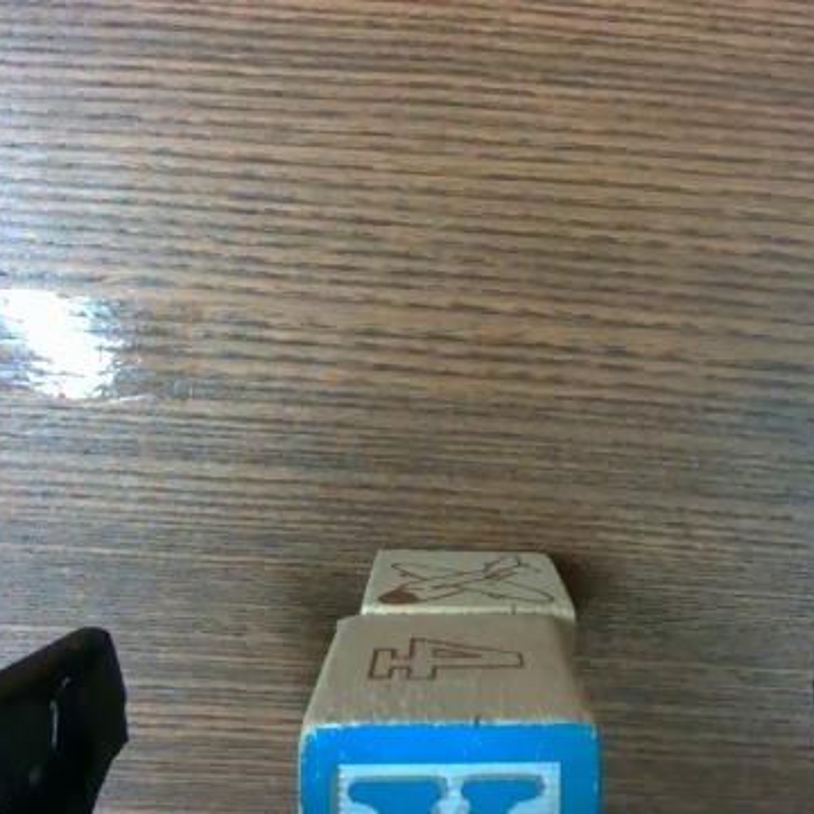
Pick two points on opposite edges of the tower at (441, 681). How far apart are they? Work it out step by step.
True size ≈ 3.0 cm
Edges: (317, 681), (575, 681)
Size in the image = 575 - 317 = 258 px
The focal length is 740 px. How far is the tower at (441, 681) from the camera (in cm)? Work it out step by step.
Depth = focal length * true size / size in the image = 740 * 3.0 / 258 = 8.6 cm
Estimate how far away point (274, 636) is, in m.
0.131
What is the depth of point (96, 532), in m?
0.129
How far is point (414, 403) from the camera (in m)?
0.130
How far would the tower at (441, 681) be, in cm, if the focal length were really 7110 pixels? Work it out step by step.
Depth = focal length * true size / size in the image = 7110 * 3.0 / 258 = 82.7 cm
